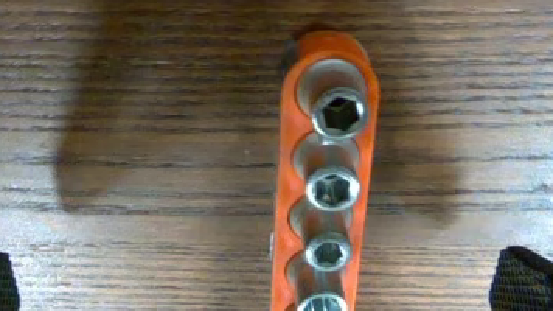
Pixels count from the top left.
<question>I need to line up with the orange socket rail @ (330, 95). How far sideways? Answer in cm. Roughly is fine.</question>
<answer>1 to the right</answer>
